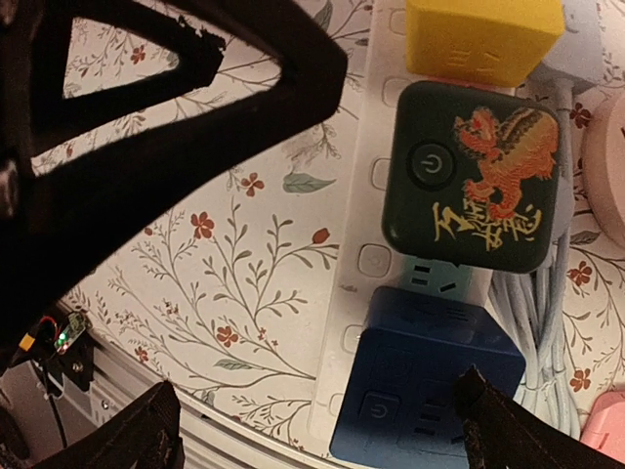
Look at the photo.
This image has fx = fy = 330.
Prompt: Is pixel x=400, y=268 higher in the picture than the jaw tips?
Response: Yes

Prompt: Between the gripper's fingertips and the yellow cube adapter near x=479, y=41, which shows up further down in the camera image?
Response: The gripper's fingertips

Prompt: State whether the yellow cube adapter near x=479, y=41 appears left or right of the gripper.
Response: Right

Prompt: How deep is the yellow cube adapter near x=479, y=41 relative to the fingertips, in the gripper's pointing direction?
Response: 6.0 cm

